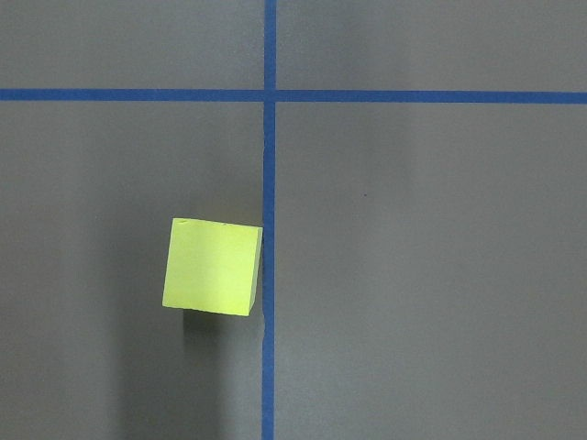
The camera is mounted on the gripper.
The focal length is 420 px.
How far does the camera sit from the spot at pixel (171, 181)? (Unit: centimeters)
35.5 cm.

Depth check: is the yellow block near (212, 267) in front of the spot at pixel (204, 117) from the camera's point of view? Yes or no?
yes

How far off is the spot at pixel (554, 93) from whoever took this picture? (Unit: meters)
I'd say 0.361 m.

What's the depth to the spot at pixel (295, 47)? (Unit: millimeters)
Somewhere near 357 mm.

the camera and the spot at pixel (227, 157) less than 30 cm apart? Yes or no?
no

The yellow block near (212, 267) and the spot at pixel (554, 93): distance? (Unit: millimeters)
It's about 320 mm.

